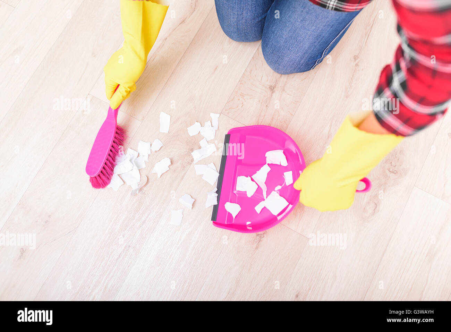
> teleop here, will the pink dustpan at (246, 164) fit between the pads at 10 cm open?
nope
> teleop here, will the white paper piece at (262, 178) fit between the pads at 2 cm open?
nope
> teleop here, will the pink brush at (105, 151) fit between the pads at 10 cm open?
yep
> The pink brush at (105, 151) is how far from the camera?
about 86.9 cm
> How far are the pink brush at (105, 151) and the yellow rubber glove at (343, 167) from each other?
about 48.9 cm
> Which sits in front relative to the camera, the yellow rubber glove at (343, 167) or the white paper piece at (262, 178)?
the yellow rubber glove
